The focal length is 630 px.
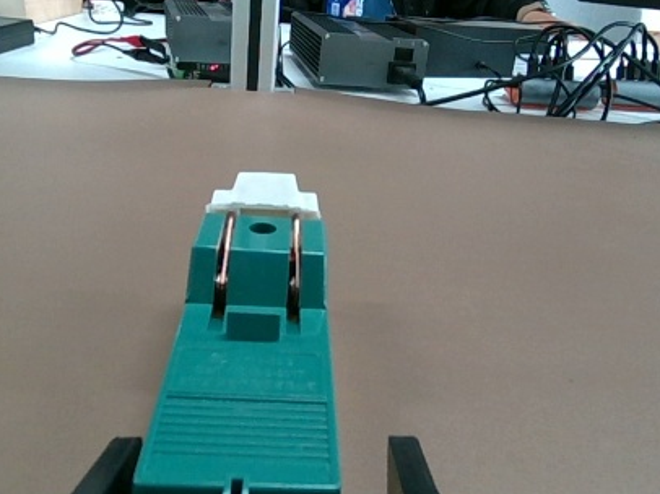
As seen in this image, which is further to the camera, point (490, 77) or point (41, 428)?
point (490, 77)

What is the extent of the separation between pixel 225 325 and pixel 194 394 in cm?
2.7

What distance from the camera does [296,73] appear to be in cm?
71.4

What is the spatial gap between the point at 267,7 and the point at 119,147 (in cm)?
20.3

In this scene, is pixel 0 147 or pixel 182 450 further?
pixel 0 147

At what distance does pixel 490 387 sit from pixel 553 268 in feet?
0.35

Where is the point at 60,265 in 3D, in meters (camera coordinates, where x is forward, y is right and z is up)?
(0.257, -0.112, -0.008)

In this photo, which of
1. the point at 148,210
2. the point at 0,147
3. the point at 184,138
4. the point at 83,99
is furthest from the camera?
the point at 83,99

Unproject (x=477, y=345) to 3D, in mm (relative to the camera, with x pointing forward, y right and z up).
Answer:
(233, 53, -36)

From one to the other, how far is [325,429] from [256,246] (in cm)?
6.3

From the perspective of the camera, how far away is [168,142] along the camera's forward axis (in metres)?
0.42

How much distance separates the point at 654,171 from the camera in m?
0.47

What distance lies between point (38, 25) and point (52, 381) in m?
0.87

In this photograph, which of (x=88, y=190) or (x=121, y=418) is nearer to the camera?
(x=121, y=418)

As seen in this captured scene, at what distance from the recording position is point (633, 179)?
441mm

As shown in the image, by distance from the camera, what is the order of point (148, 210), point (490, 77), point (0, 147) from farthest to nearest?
point (490, 77)
point (0, 147)
point (148, 210)

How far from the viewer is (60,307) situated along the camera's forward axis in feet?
0.75

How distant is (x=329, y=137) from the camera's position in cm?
46.7

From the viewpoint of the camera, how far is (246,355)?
0.16m

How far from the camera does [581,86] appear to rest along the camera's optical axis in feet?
2.15

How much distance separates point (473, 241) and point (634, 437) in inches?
5.52

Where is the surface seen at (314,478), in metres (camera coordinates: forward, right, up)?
(0.128, -0.003, -0.047)

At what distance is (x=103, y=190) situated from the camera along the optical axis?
334mm
